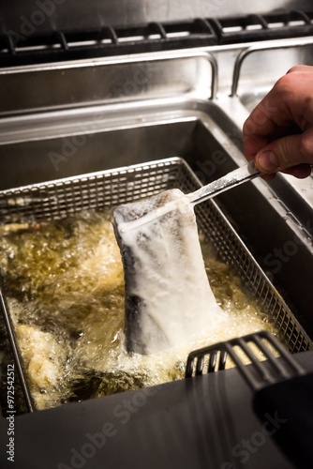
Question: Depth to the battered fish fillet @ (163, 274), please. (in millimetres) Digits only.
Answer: 778

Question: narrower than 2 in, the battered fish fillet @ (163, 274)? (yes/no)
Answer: no

